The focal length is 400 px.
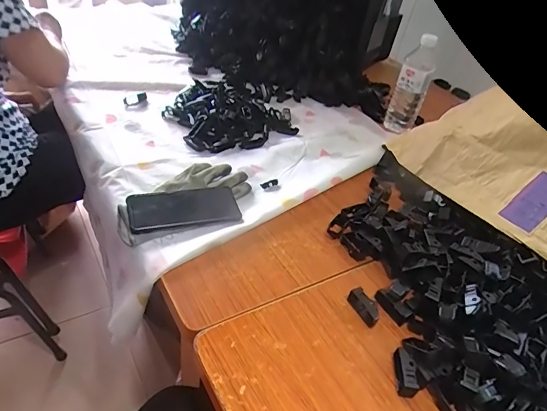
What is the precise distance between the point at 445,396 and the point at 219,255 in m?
0.320

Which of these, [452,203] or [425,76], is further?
[425,76]

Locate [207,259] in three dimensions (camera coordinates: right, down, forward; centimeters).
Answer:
(-8.9, 7.3, 54.8)

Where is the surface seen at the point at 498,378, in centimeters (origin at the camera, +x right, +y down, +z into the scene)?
(23.9, 18.5, 43.0)

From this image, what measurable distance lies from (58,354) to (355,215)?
0.817 metres

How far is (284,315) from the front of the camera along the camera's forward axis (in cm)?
50.3

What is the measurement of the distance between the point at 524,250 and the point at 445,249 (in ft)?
0.338

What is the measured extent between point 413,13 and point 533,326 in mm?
1010

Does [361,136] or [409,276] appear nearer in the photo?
[409,276]

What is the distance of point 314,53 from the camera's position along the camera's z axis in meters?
1.006

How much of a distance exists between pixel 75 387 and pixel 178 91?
0.788 meters

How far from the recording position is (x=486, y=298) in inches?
20.40

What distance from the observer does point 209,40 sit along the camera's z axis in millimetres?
1045

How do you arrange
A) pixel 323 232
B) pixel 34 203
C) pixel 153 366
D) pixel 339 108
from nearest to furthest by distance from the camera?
pixel 323 232 < pixel 34 203 < pixel 339 108 < pixel 153 366

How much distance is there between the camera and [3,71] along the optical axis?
74.8 cm

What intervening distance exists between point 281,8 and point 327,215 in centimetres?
73.9

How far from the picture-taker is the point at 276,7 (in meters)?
1.103

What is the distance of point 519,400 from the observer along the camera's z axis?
0.440 meters

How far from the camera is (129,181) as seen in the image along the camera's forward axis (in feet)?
2.116

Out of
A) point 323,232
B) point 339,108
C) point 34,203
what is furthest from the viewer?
point 339,108

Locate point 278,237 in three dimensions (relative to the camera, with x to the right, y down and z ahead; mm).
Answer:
(7, 48, 605)

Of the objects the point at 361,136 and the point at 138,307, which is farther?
the point at 361,136

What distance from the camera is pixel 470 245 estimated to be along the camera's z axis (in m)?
0.585
